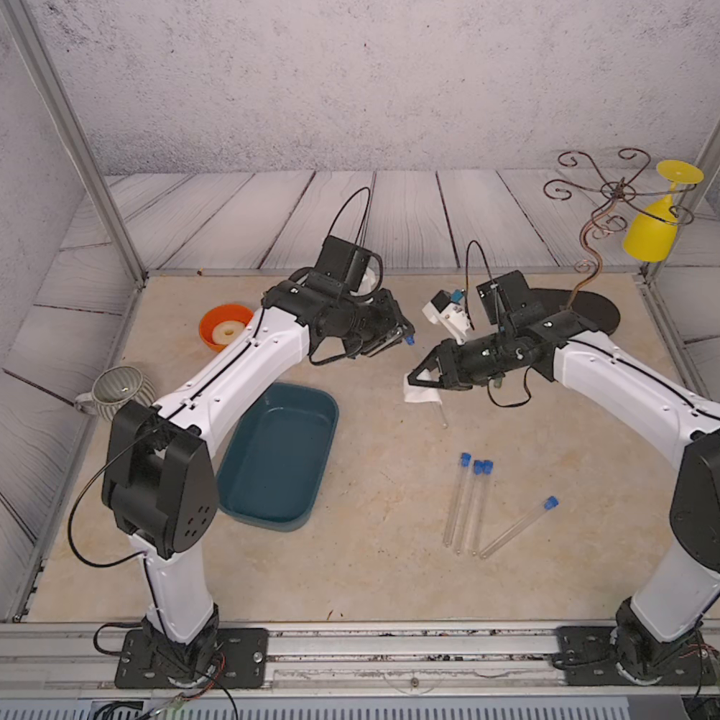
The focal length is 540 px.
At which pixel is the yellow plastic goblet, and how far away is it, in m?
(649, 235), 0.988 m
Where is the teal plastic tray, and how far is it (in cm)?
(274, 463), 94.0 cm
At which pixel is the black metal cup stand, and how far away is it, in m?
(616, 197), 0.920 m
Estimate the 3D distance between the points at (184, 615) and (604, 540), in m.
0.629
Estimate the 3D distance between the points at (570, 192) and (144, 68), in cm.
75.1
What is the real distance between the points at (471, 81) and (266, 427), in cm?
71.0
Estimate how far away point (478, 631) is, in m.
0.779
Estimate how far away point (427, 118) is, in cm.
99.8
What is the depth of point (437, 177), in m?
1.098
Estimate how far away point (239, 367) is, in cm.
54.2
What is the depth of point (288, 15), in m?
0.861
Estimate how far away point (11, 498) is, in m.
0.834
